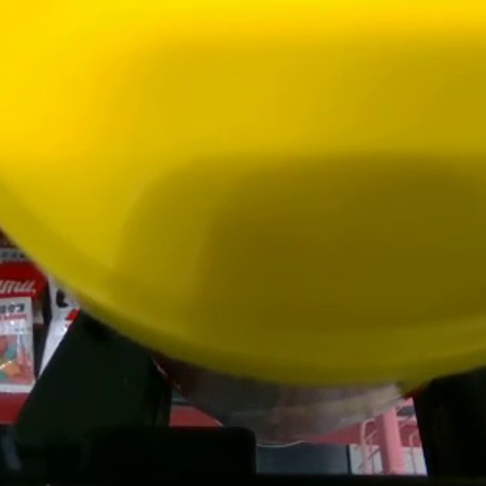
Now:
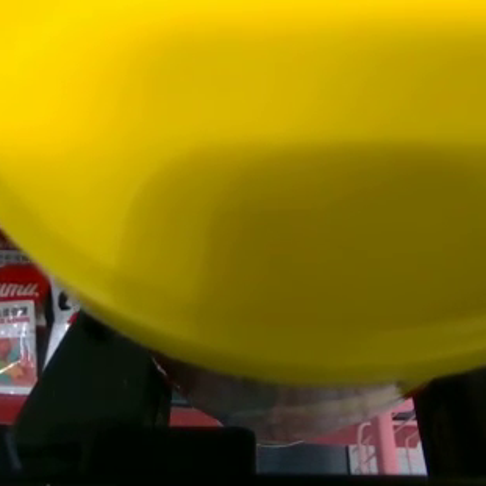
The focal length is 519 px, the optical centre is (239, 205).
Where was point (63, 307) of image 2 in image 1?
[61, 304]
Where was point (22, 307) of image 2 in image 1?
[19, 303]
